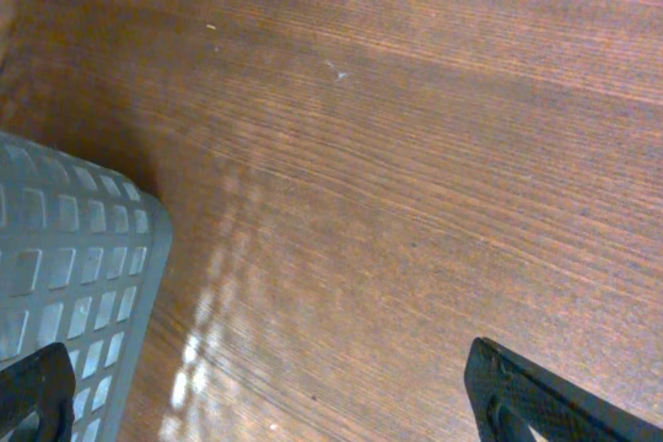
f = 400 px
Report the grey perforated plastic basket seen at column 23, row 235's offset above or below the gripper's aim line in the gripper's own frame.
2.1 centimetres down
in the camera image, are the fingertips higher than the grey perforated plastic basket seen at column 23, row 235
no
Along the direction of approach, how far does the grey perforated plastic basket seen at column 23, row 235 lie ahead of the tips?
10.3 centimetres
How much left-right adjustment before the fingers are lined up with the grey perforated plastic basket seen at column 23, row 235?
12.3 centimetres to the left
